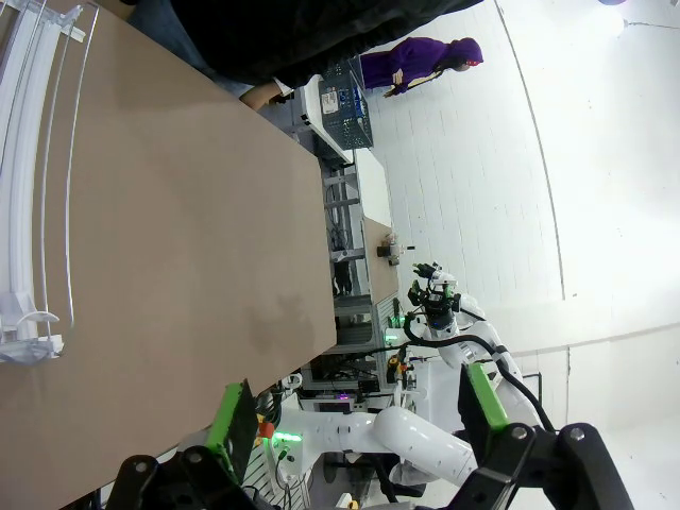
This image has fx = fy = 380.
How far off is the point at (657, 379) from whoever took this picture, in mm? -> Approximately 3179 mm.
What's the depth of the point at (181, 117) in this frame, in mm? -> I'd say 541 mm.
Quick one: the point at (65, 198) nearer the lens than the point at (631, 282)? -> yes
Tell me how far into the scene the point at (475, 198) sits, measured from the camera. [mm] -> Depth: 4000 mm.
